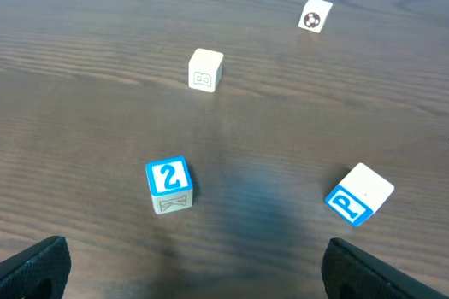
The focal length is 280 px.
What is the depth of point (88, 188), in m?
0.230
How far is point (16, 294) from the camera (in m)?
0.069
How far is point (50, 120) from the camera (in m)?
0.273
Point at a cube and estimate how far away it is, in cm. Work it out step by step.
Position in the image: (363, 190)
Edge pixels: (341, 216), (376, 174)
Span in the image = √((376 − 341)² + (216 − 174)²) = 55 px
True span ≈ 4.1 cm
Distance = focal length × true span / span in the image = 280 × 4.1 / 55 = 20.9 cm
